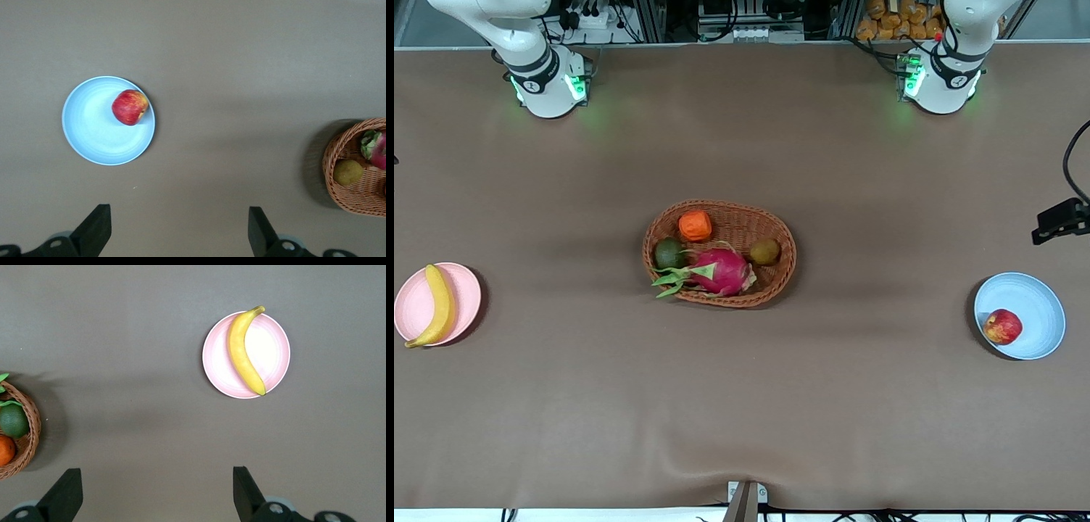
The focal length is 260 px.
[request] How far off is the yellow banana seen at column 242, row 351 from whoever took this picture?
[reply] 21.9 inches
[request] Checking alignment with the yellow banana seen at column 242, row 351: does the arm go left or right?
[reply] right
